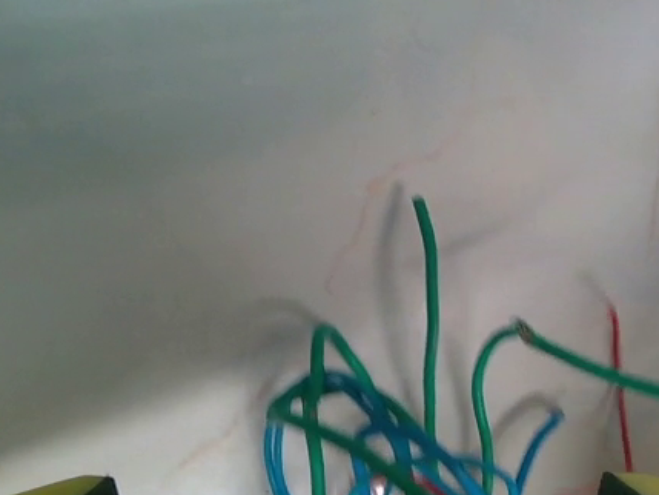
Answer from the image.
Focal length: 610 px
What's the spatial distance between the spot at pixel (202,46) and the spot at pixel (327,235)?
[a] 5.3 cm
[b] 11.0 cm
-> [a]
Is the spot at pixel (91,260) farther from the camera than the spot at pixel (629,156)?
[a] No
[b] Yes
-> [a]
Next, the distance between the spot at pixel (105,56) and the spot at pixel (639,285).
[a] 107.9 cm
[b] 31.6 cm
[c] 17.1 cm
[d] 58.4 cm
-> [c]
